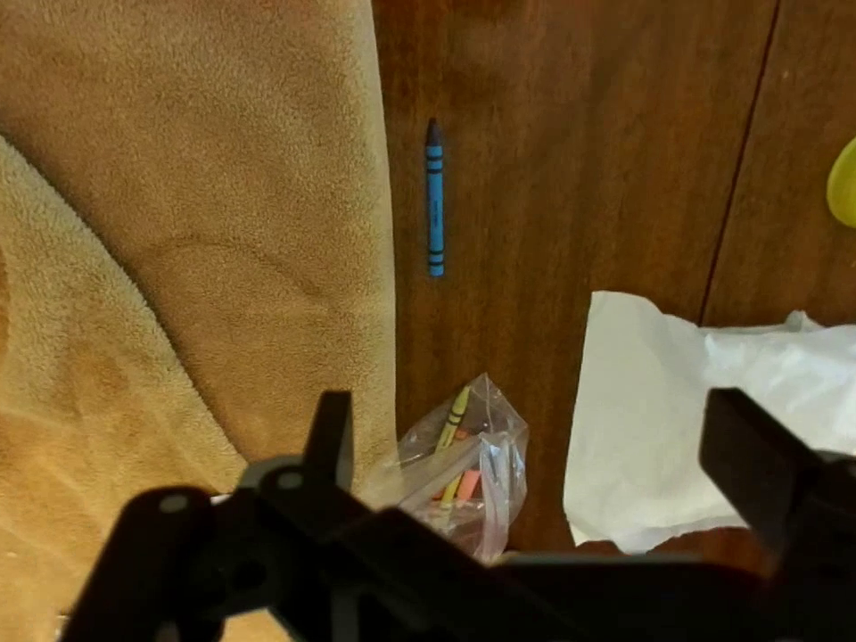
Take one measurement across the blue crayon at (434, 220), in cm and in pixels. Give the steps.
Actual size ≈ 8.5 cm
Edges: (433, 119), (436, 276)
Size in pixels = √((436 − 433)² + (276 − 119)²) = 157 px
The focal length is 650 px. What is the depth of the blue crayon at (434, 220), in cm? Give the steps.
Distance from the camera = focal length × actual size / size in pixels = 650 × 8.5 / 157 = 35.2 cm
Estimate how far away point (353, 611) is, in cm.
9.7
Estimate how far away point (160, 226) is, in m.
0.35
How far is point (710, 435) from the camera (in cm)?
15.8
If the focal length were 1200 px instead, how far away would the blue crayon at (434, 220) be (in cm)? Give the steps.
Distance from the camera = focal length × actual size / size in pixels = 1200 × 8.5 / 157 = 65.0 cm
